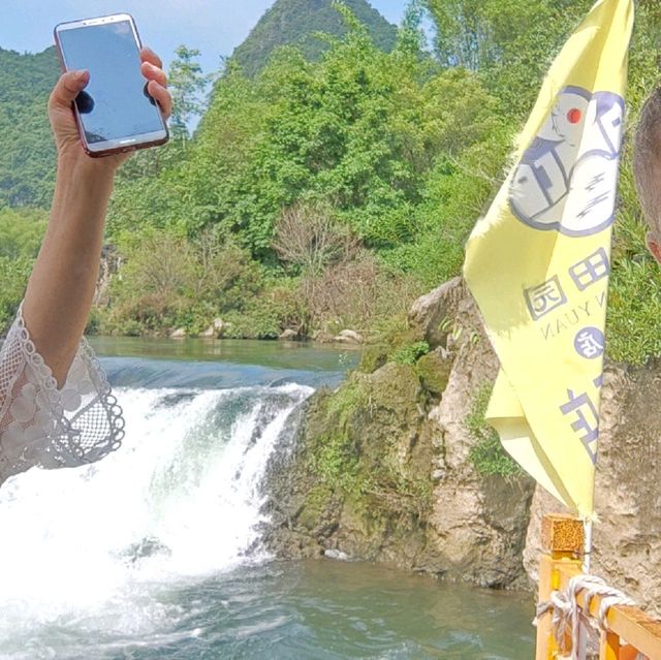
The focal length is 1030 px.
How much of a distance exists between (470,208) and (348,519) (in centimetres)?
290

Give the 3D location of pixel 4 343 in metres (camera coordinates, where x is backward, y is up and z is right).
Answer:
(-1.14, -0.01, -0.36)

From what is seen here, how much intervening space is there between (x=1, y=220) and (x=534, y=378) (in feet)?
132

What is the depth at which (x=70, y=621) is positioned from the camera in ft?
24.0

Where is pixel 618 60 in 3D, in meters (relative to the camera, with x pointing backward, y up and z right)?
(-4.25, 1.11, 1.19)

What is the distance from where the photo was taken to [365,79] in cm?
2389

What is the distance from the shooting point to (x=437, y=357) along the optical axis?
890cm

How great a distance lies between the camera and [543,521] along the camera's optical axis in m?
3.31

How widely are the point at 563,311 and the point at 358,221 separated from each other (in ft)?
59.5

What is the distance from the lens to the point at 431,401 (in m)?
8.90

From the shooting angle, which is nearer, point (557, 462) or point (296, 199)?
point (557, 462)

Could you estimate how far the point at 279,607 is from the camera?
755 cm

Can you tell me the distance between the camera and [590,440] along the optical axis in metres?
3.73

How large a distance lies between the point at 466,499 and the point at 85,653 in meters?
3.13

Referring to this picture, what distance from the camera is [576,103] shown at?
4250 mm

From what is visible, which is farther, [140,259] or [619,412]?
[140,259]

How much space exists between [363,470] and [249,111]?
21.6 meters

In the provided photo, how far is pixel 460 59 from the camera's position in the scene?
99.9ft

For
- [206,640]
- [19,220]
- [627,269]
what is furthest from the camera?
[19,220]

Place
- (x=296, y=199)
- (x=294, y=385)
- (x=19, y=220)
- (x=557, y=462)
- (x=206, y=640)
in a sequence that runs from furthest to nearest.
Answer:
(x=19, y=220)
(x=296, y=199)
(x=294, y=385)
(x=206, y=640)
(x=557, y=462)

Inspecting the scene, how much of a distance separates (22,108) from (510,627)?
69554 mm

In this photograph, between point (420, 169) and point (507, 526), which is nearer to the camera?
point (507, 526)

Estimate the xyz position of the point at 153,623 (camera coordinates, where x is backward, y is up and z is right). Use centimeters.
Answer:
(-721, -205, -124)
